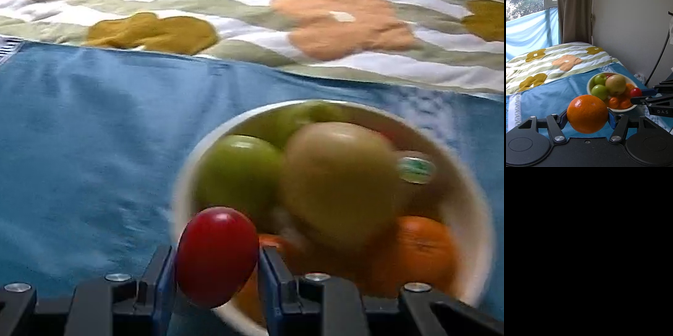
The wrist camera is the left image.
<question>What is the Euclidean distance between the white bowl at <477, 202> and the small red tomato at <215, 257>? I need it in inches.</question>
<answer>around 8.7 inches</answer>
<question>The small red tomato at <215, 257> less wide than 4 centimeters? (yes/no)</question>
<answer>yes</answer>
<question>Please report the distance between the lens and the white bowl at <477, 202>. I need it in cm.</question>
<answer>around 27.0 centimeters</answer>
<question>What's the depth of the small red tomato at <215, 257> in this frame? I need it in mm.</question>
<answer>around 135 millimeters</answer>
